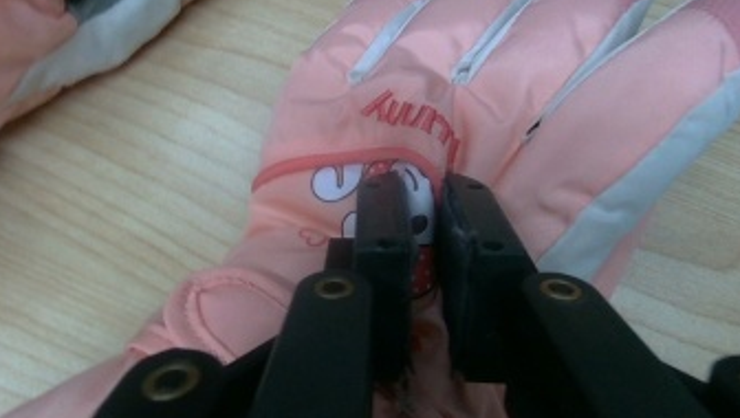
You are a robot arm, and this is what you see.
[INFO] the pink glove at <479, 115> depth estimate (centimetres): 11.9
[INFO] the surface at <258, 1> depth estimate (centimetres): 16.8
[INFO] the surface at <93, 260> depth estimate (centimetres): 13.2
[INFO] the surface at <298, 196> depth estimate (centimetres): 11.1
